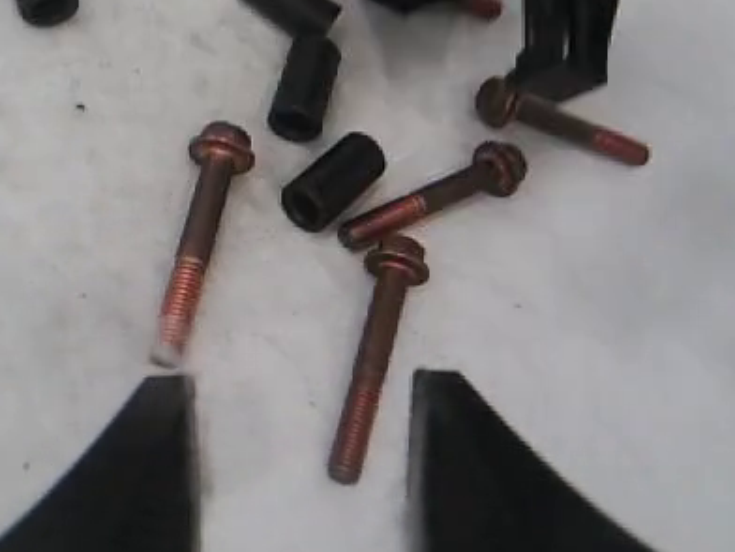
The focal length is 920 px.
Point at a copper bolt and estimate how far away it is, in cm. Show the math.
Location: (398, 261)
Edge pixels: (328, 468), (406, 239)
Size in the image = √((406 − 328)² + (468 − 239)²) = 242 px
Actual size ≈ 6.8 cm
Depth = focal length × actual size ÷ size in the image = 920 × 6.8 ÷ 242 = 25.9 cm
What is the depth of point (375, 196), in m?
0.285
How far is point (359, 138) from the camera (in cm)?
27.5
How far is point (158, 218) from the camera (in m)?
0.256
